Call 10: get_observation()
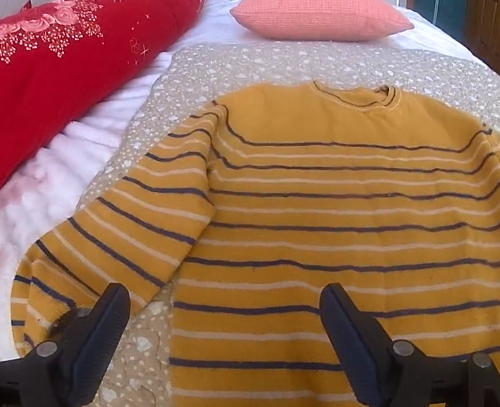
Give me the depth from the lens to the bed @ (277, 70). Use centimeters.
49.6 centimetres.

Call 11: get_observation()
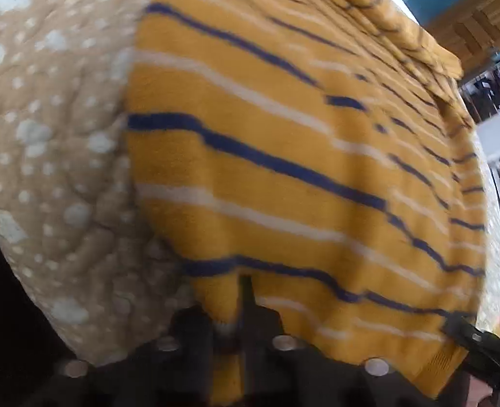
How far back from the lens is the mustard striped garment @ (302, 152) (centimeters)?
11.2 centimetres.

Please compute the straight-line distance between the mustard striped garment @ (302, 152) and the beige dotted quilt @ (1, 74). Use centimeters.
11.3 centimetres.

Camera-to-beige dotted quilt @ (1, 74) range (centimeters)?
6.6 centimetres.

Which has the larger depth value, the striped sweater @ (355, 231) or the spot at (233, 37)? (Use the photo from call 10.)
The spot at (233, 37).

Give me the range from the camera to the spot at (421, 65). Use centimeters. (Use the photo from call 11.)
27.5 centimetres.

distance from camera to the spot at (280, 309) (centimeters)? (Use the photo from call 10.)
19.6 centimetres.

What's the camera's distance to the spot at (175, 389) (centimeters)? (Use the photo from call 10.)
16.8 centimetres.

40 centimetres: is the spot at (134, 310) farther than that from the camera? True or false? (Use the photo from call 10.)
False.

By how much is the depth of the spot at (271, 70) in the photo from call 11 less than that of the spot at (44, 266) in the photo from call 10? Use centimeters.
9.2 centimetres.

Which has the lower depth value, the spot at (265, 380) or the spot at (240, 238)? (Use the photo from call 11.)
The spot at (265, 380).

